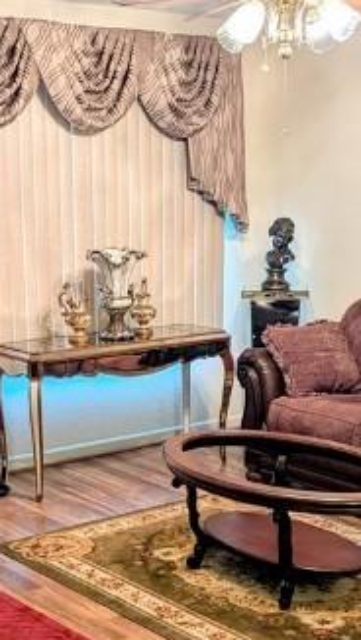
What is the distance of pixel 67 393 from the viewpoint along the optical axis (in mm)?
6005

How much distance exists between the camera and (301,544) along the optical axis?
13.3 feet

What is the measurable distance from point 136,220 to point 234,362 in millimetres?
1060

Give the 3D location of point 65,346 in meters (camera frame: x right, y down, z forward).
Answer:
(-0.60, 0.14, 5.49)

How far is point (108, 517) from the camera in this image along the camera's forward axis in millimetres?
4954

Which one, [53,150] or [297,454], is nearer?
[297,454]

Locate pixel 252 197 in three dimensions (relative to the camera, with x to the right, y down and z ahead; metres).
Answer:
(0.45, -0.76, 6.73)

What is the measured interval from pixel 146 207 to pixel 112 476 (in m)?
1.60

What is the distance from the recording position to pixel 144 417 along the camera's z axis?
6.38 metres

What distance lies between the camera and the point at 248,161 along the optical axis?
6.70 m

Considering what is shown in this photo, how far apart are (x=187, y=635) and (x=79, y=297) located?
2652 mm

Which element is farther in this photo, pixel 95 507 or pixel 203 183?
pixel 203 183

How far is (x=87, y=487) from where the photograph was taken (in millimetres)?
5472

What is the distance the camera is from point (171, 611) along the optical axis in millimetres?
3796

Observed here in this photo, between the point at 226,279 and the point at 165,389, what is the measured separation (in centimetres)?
80

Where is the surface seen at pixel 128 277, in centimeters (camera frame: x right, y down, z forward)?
(-30, -23, 602)

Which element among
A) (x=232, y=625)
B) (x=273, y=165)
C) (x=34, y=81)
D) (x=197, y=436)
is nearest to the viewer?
(x=232, y=625)

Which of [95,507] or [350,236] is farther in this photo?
[350,236]

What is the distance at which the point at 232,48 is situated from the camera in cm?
403

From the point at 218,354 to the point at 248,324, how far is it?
0.82m

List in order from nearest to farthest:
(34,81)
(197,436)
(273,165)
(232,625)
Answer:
(232,625) → (197,436) → (34,81) → (273,165)

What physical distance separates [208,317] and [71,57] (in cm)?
179

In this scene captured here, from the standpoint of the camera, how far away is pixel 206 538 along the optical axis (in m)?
4.17
